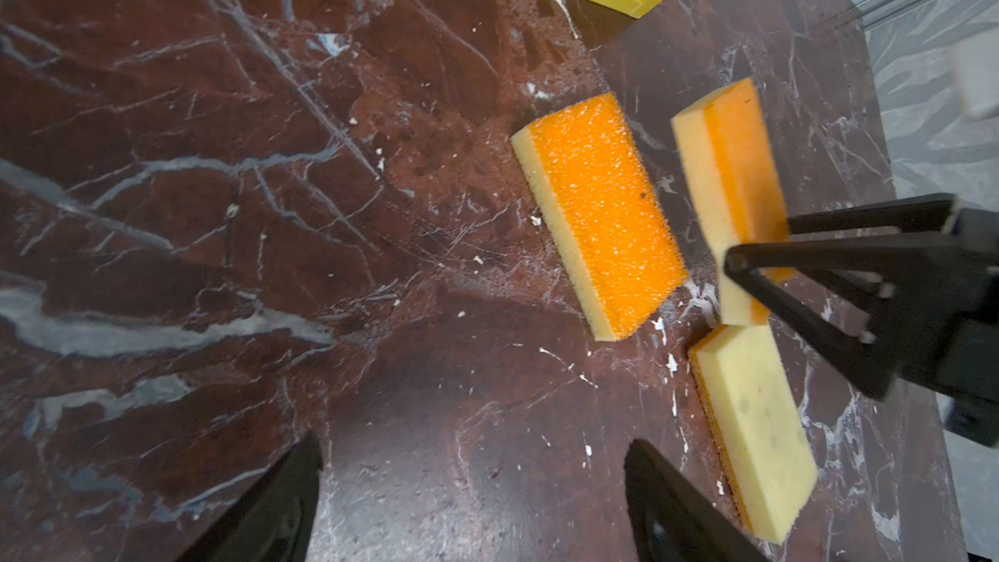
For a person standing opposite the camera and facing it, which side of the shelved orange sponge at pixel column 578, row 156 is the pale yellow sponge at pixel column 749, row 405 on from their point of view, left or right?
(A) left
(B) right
(A)
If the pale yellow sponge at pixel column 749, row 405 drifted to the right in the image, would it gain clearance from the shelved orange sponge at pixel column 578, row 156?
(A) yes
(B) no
(A)
